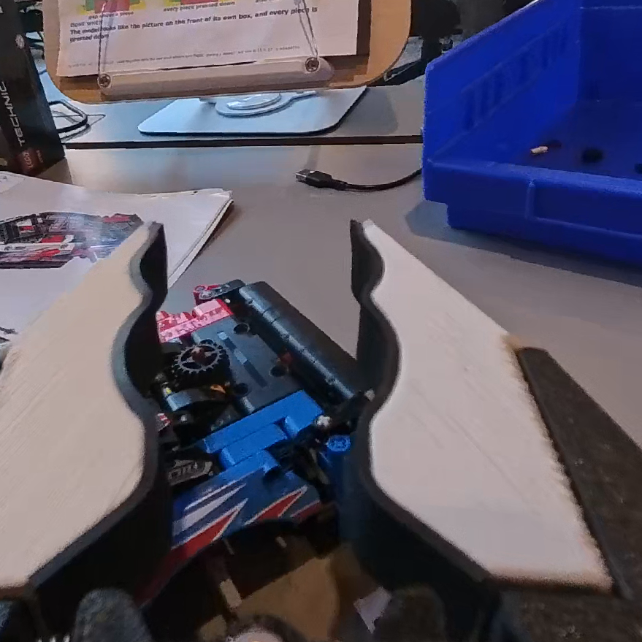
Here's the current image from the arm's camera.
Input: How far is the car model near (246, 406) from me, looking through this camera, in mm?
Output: 205 millimetres
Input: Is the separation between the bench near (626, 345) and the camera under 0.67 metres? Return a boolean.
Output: true
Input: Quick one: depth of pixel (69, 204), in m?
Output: 0.458 metres
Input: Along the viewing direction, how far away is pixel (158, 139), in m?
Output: 0.589 metres
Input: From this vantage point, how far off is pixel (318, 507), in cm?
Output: 19.3 centimetres
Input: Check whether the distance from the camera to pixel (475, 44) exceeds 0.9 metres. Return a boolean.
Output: false
